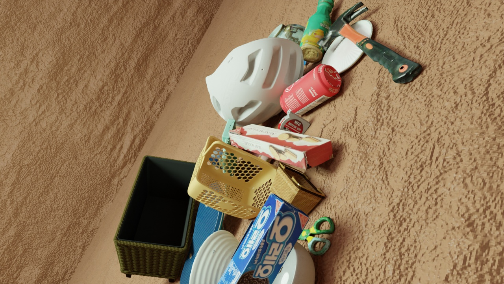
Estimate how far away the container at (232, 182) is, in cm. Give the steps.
Endpoints: (195, 164), (267, 198)
Actual span: about 17.6 cm
Span in pixels = sqrt((267 - 195)^2 + (198 - 164)^2) = 80 px
Focal length: about 360 px
Depth = focal length * actual span / span in pixels = 360 * 17.6 / 80 = 79.2 cm
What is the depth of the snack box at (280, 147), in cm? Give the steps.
Endpoints: (228, 135), (332, 156)
Actual span: about 22.9 cm
Span in pixels = sqrt((332 - 228)^2 + (156 - 135)^2) = 106 px
Depth = focal length * actual span / span in pixels = 360 * 22.9 / 106 = 77.8 cm
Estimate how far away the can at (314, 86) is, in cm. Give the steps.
Endpoints: (282, 110), (338, 73)
Actual span: about 15.5 cm
Span in pixels = sqrt((338 - 282)^2 + (110 - 73)^2) = 67 px
Depth = focal length * actual span / span in pixels = 360 * 15.5 / 67 = 83.3 cm
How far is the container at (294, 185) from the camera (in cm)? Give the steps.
Endpoints: (276, 168), (324, 198)
Actual span: about 10.7 cm
Span in pixels = sqrt((324 - 276)^2 + (198 - 168)^2) = 57 px
Depth = focal length * actual span / span in pixels = 360 * 10.7 / 57 = 67.6 cm
